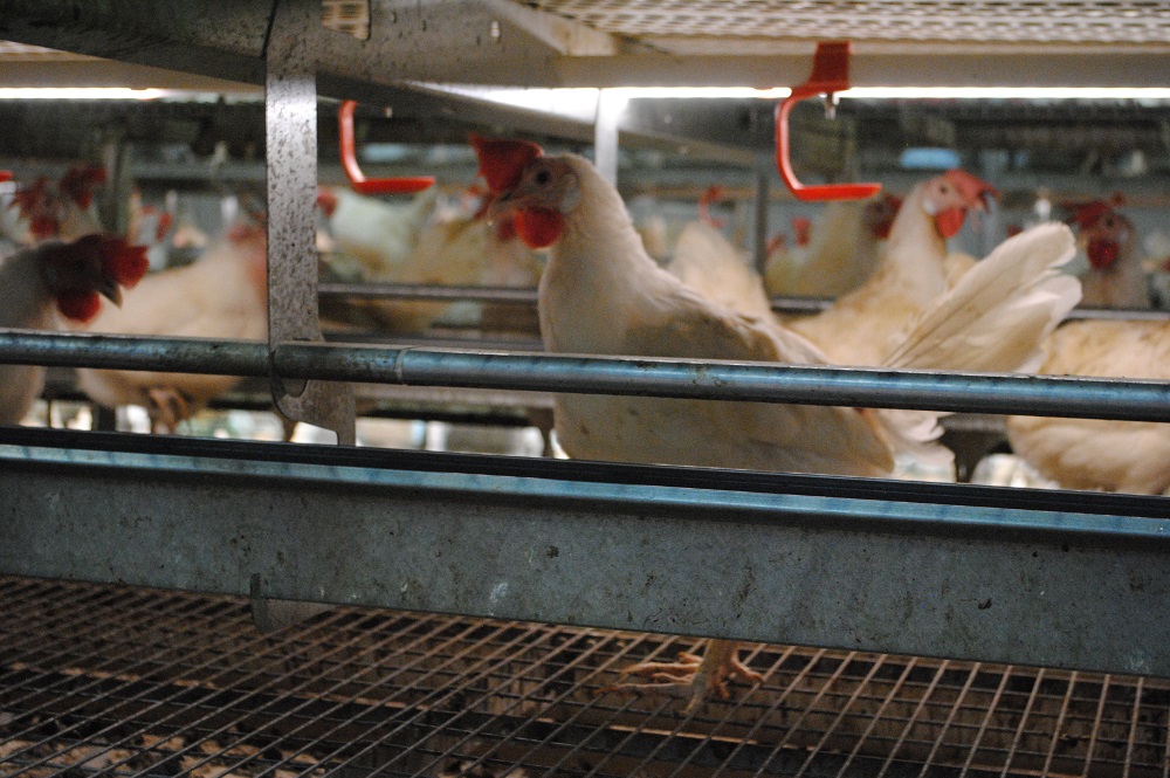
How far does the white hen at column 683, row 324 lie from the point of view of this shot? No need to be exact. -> Around 115cm
